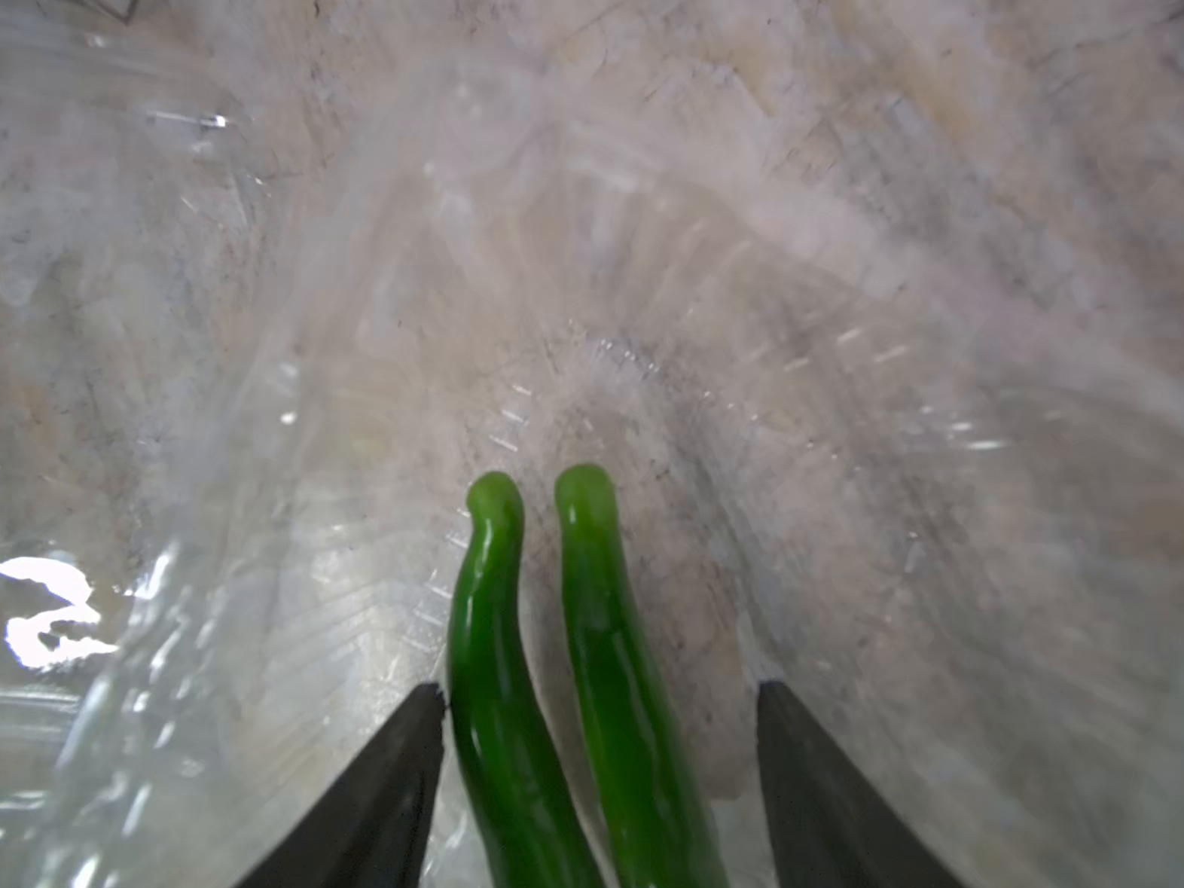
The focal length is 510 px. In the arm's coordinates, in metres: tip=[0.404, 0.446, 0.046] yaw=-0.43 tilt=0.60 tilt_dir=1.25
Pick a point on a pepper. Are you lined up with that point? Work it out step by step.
Pepper: at (657, 817)
Where the gripper would land, going straight down: (600, 720)
Offset right in the image ≈ 0.011 m
Offset up in the image ≈ -0.014 m
Image right, in the arm's axes = (cos(yaw), sin(yaw)) = (cos(-0.43), sin(-0.43)) = (0.909, -0.417)
Image up, in the arm's axes = (-sin(yaw), cos(yaw)) = (0.417, 0.909)
Move = offset right × image right + offset up × image up = 0.011 × (0.909, -0.417) + (-0.014) × (0.417, 0.909) = (0.004, -0.017) m
New position = tip + move = (0.404, 0.446) + (0.004, -0.017) = (0.408, 0.429) m
Length of the move = √(0.004² + (-0.017)²) = 0.017 m
Lined up (within 0.02 m)? 0.017 < 0.02, so yes
